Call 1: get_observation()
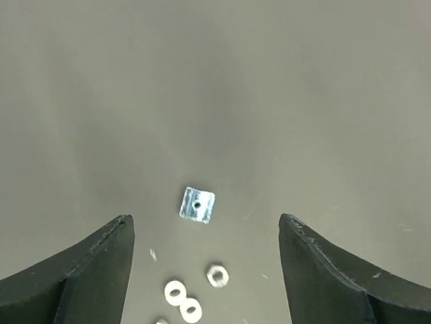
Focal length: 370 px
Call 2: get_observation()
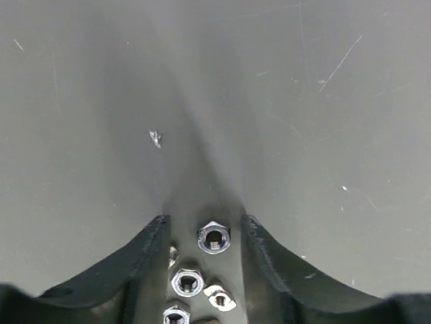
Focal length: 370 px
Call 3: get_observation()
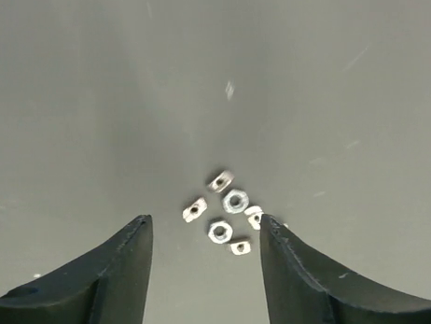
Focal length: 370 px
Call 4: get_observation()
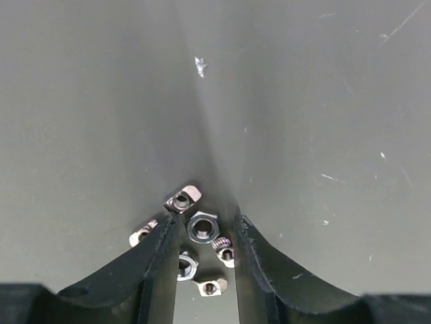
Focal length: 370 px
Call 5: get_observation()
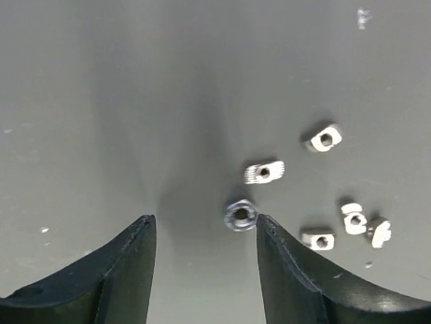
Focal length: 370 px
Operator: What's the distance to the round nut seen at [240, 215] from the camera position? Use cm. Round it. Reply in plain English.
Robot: Looks like 16 centimetres.
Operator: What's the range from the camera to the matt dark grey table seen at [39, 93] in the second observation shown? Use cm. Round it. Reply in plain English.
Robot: 13 centimetres from the camera.
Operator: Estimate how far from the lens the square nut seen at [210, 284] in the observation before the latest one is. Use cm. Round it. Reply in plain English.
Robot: Around 16 centimetres.
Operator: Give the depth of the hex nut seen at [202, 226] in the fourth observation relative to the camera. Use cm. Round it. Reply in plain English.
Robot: It's 15 centimetres away.
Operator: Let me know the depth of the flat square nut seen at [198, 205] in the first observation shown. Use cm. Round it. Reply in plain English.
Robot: 24 centimetres, roughly.
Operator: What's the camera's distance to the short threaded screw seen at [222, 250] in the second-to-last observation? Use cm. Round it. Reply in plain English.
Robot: That's 15 centimetres.
